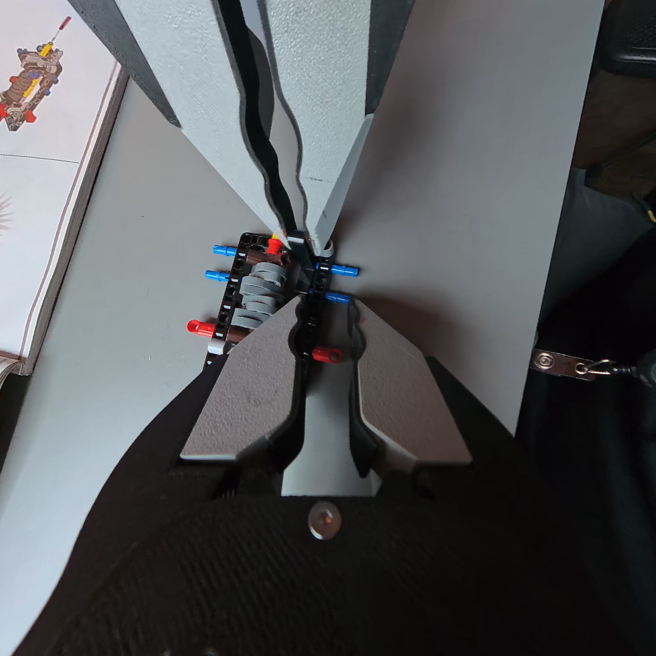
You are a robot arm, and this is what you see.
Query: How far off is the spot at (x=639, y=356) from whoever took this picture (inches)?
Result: around 5.9 inches
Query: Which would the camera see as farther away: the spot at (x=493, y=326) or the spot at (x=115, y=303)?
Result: the spot at (x=115, y=303)
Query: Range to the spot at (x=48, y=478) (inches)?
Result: around 6.2 inches
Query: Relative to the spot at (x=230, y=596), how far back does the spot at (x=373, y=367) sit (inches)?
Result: around 1.9 inches
